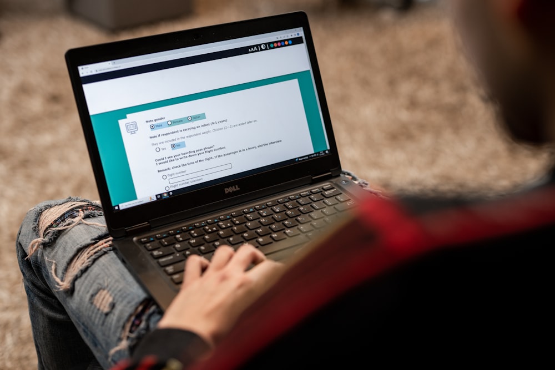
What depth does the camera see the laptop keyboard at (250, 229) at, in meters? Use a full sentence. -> The laptop keyboard at (250, 229) has a depth from the camera of 1.103 m.
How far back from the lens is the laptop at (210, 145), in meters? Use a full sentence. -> The range from the camera to the laptop at (210, 145) is 1.150 m.
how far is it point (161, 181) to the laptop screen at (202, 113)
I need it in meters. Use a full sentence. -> The Euclidean distance from point (161, 181) to the laptop screen at (202, 113) measures 0.103 m.
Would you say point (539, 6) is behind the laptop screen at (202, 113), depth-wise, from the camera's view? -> No
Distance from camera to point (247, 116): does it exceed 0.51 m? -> Yes
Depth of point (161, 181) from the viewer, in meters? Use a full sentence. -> Looking through the camera, point (161, 181) is about 1.124 m away.
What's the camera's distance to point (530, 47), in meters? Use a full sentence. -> From the look of it, point (530, 47) is 0.747 m from the camera.
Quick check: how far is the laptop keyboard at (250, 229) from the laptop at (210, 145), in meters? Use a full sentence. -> In the real scene, the laptop keyboard at (250, 229) and the laptop at (210, 145) are separated by 0.128 m, point to point.
